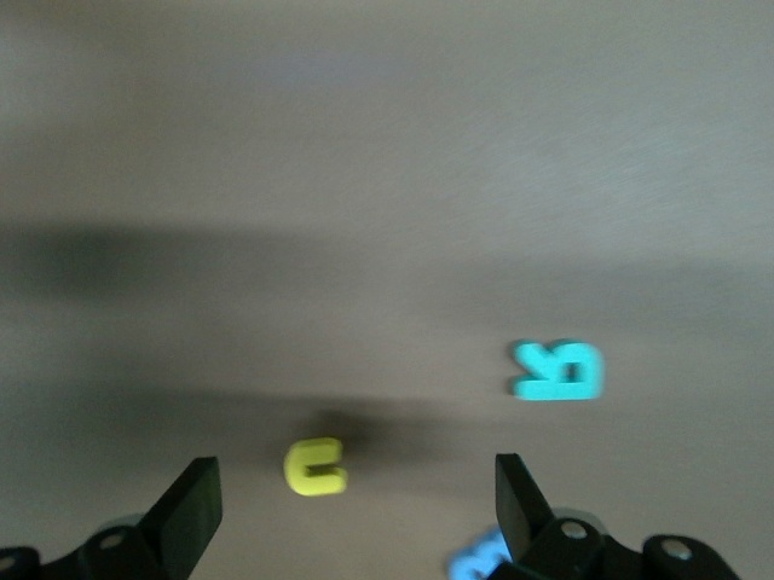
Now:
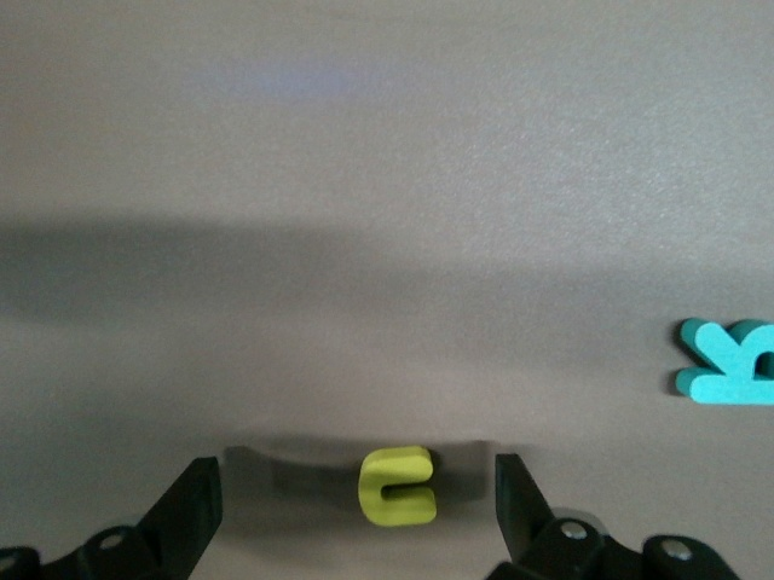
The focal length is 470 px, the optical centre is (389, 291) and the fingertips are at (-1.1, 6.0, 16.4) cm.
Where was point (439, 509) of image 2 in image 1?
[350, 482]
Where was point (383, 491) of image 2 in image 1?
[305, 469]
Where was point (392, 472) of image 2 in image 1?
[311, 456]
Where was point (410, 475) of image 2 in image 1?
[324, 458]
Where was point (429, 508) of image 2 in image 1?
[340, 482]
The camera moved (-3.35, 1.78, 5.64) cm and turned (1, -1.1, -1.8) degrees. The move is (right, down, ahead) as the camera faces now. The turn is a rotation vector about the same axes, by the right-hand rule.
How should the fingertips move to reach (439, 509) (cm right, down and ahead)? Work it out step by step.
In image 1: (350, 482)
Lens distortion: small
Without the rotation = (350, 482) rotated by (-1, 1.1, 1.8) degrees = (353, 490)
Disparity in x = 353 − 439 = -86 px
Pixels from centre = 353 − 389 = -36 px
Depth = (focal length × move right − pixels from centre × move ahead) / disparity = (470 × (-3.35) − (-36) × 5.64) / (-86) = (-1574.5 − (-203.04)) / (-86) = -1371.46 / (-86) = 15.9 cm
Right of the camera = (x − centre x) × depth / focal length = (439 − 389) × 15.9 / 470 = 1.7 cm
Down from the camera = (y − centre y) × depth / focal length = (509 − 291) × 15.9 / 470 = 7.4 cm
From the fingertips = (right, down, depth) − fingertips = (1.7, 7.4, 15.9) − (-1.1, 6.0, 16.4) = (2.8, 1.4, -0.5) cm
Between the fingers? maybe
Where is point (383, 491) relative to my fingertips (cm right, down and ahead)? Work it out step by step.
In image 1: (305, 469)
Lens distortion: small
Without the rotation = (305, 469) rotated by (-1, 1.1, 1.8) degrees = (308, 475)
Disparity in x = 308 − 383 = -75 px
Pixels from centre = 308 − 389 = -81 px
Depth = (focal length × move right − pixels from centre × move ahead) / disparity = (470 × (-3.35) − (-81) × 5.64) / (-75) = (-1574.5 − (-456.84)) / (-75) = -1117.66 / (-75) = 14.9 cm
Right of the camera = (x − centre x) × depth / focal length = (383 − 389) × 14.9 / 470 = -0.2 cm
Down from the camera = (y − centre y) × depth / focal length = (491 − 291) × 14.9 / 470 = 6.3 cm
From the fingertips = (right, down, depth) − fingertips = (-0.2, 6.3, 14.9) − (-1.1, 6.0, 16.4) = (0.9, 0.3, -1.5) cm
Between the fingers? yes
